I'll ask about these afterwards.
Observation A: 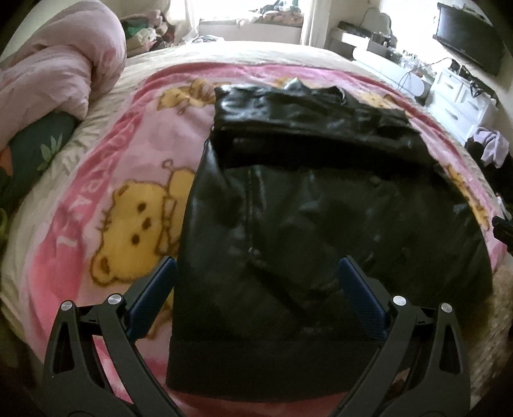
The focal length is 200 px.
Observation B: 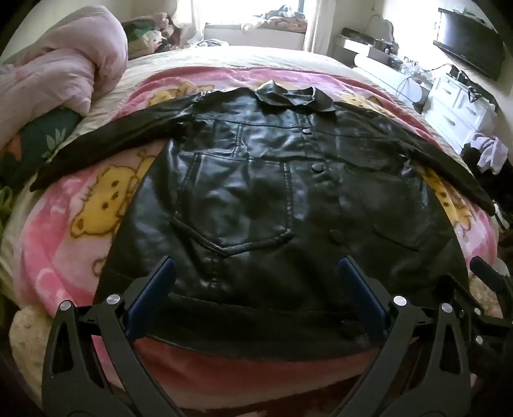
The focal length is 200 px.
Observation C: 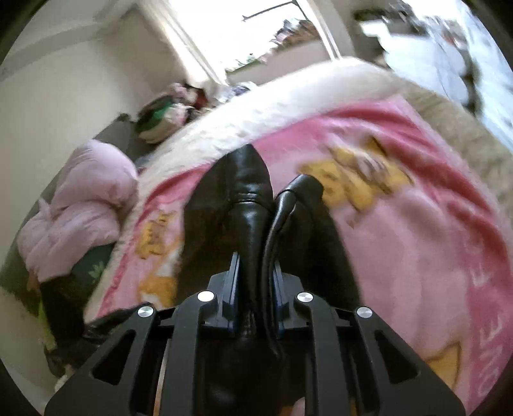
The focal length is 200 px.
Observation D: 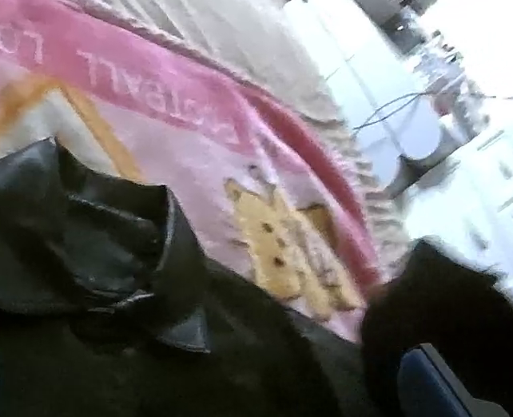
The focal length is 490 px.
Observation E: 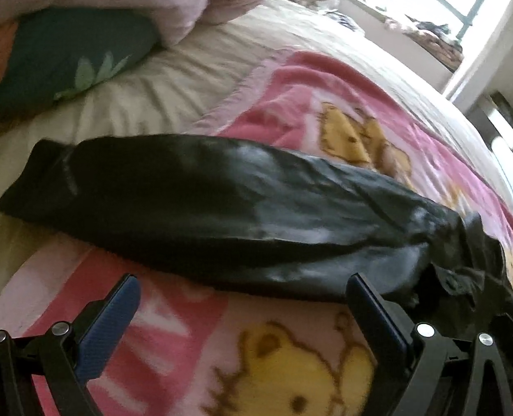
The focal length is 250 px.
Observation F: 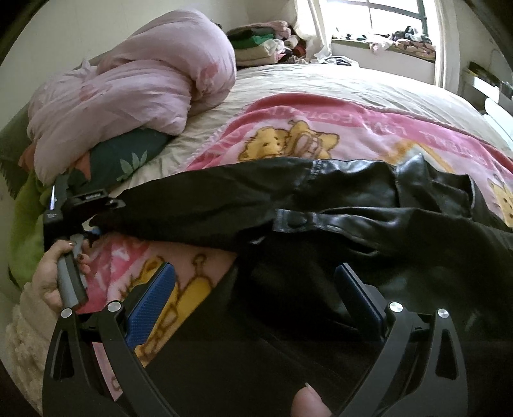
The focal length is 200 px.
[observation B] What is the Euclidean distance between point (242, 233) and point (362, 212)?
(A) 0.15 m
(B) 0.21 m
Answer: A
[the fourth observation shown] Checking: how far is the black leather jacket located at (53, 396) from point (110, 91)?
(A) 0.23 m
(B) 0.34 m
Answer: B
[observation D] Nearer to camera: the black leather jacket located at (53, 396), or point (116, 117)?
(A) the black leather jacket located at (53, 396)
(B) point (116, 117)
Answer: A
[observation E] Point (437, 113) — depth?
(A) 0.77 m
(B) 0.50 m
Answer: A
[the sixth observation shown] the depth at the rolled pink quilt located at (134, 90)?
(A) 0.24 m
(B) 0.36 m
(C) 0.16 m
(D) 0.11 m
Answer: B
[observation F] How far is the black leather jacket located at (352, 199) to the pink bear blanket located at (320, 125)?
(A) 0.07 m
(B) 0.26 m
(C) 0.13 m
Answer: B
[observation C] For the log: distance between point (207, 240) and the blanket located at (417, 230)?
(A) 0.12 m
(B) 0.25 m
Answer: B
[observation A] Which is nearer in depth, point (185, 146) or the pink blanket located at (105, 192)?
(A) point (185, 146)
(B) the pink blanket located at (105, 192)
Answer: B
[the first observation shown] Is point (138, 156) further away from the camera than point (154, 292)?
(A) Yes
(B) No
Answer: A
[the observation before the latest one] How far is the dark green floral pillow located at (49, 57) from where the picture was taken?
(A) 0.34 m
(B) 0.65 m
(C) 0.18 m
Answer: C
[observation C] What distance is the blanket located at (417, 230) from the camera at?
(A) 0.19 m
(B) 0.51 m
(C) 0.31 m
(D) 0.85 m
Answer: A
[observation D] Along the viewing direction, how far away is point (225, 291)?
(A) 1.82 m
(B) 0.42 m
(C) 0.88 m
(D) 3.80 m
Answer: B
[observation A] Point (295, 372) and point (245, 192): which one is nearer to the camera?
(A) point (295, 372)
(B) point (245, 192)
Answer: A
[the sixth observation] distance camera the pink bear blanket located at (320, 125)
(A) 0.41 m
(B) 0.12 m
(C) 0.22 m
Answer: A
